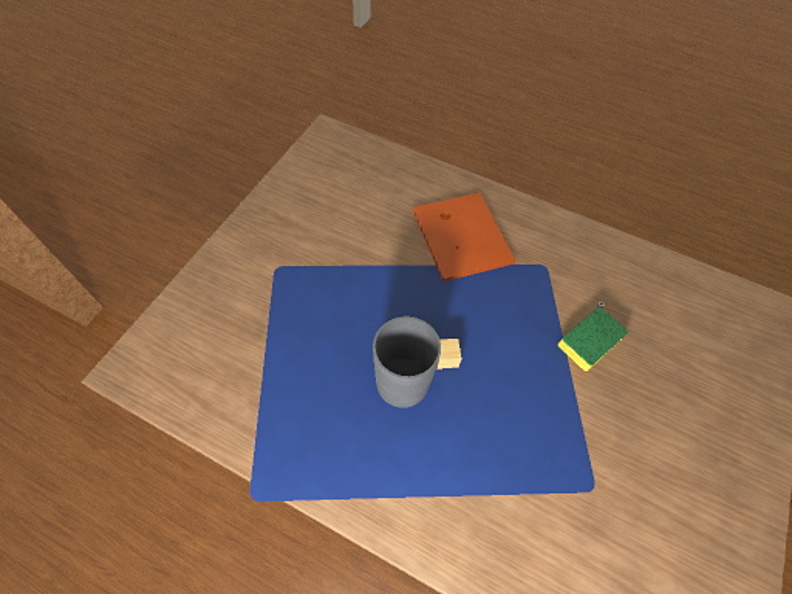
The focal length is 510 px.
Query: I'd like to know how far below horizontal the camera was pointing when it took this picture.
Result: ~59 degrees
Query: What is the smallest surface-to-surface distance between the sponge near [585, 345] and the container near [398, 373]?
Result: ~22 cm
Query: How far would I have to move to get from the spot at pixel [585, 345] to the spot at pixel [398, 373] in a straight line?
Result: ~30 cm
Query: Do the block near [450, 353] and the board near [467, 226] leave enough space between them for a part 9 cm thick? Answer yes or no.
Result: yes
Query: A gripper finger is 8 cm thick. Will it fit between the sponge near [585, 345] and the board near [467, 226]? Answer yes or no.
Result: yes
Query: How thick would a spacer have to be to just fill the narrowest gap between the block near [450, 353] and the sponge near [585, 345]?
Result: ~17 cm
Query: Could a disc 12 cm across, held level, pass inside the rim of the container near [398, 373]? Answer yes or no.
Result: no
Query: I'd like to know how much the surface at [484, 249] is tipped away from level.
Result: ~0 degrees
